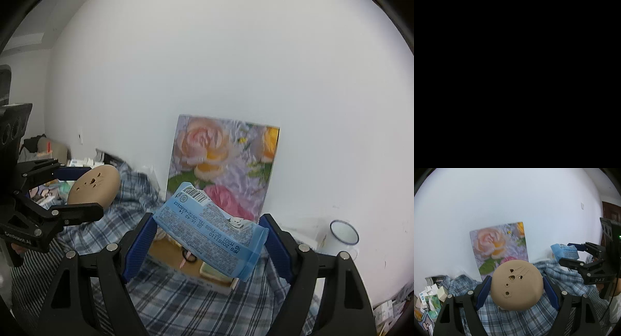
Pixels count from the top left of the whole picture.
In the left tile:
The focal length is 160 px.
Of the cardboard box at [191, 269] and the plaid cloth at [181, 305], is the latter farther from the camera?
no
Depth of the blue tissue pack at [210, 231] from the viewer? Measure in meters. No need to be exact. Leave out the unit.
0.09
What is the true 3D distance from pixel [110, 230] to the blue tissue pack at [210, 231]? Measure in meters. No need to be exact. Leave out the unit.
0.38
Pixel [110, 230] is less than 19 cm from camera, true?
no
